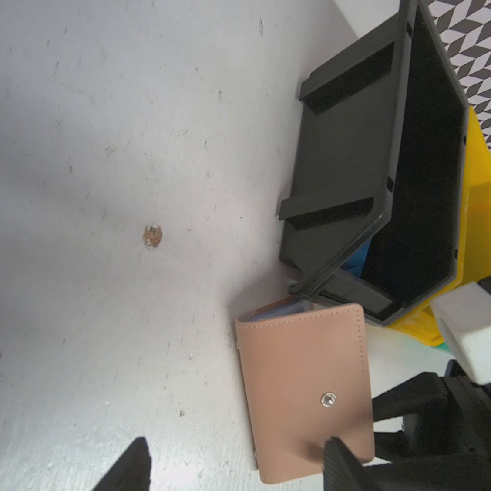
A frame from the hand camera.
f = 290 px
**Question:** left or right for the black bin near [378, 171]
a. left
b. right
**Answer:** b.

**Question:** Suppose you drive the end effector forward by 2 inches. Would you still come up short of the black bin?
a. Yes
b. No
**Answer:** a.

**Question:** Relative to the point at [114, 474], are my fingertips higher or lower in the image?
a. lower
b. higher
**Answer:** b.

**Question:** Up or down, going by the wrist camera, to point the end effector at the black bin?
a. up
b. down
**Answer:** a.

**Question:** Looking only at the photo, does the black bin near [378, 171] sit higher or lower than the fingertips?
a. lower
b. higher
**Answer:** b.

